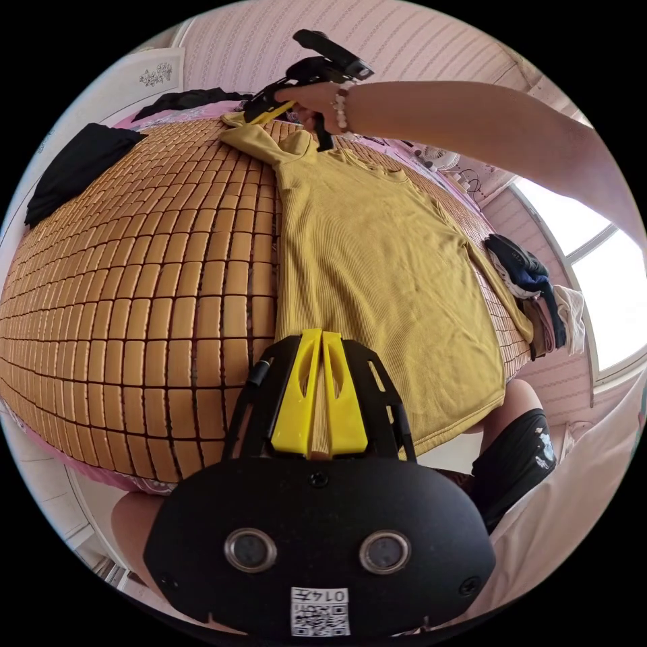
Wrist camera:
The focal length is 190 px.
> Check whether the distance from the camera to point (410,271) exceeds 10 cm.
yes
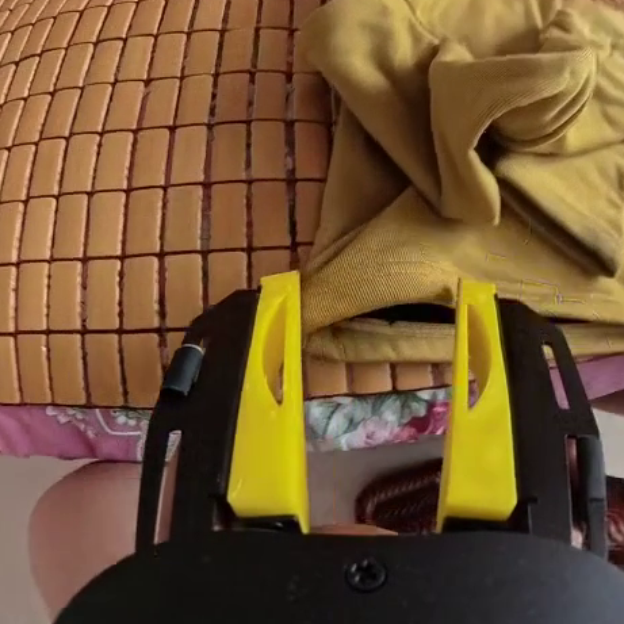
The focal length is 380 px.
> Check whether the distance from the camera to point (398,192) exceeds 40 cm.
no
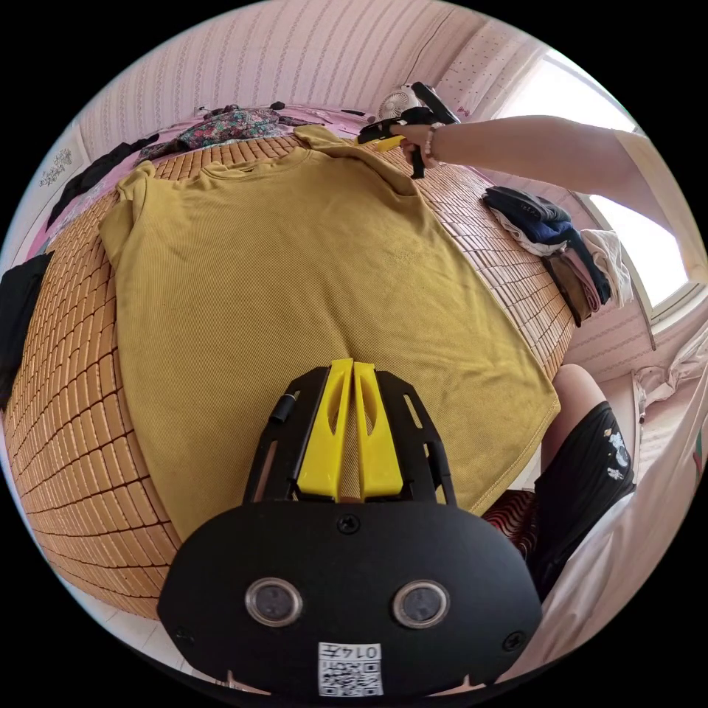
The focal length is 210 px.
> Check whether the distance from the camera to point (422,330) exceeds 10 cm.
yes
